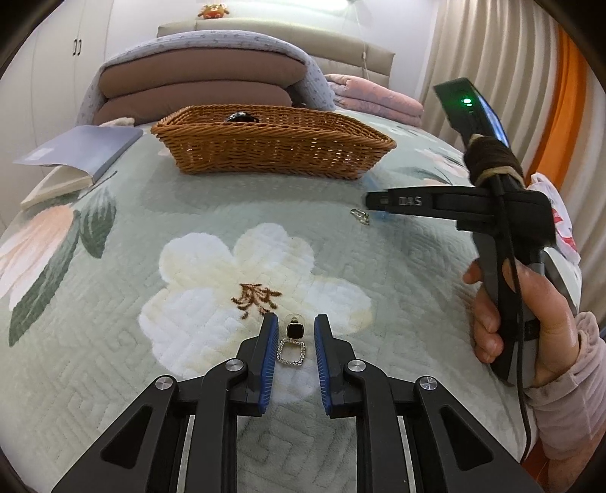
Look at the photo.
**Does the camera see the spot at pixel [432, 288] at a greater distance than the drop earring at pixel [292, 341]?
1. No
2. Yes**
2. Yes

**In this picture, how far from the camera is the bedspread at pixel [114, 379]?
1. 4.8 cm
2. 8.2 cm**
2. 8.2 cm

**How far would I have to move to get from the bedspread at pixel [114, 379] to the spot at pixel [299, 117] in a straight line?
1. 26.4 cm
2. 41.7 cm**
2. 41.7 cm

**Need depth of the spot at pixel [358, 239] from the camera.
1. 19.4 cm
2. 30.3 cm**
1. 19.4 cm

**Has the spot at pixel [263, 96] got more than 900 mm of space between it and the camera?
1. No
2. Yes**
1. No

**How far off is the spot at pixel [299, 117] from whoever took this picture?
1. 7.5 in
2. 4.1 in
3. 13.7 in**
3. 13.7 in

